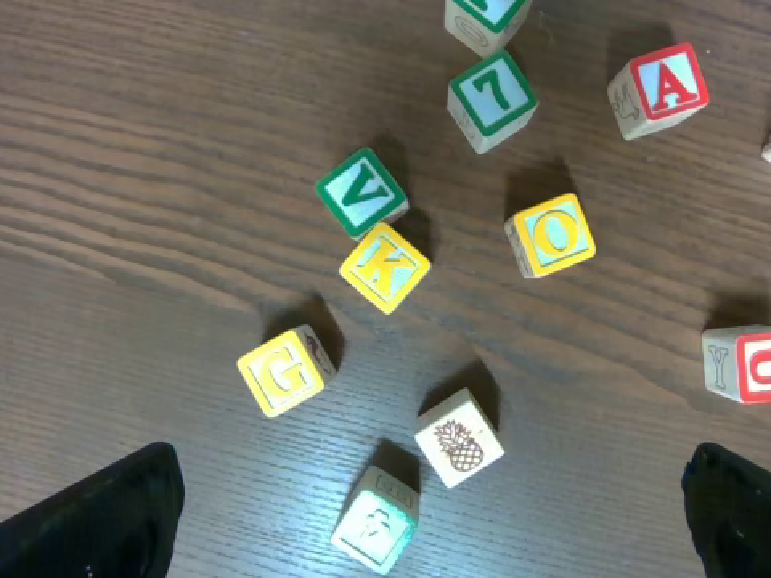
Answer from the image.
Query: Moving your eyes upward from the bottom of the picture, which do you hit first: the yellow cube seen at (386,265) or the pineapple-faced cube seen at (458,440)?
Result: the pineapple-faced cube
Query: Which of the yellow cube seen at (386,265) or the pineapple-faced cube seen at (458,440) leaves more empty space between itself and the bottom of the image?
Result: the yellow cube
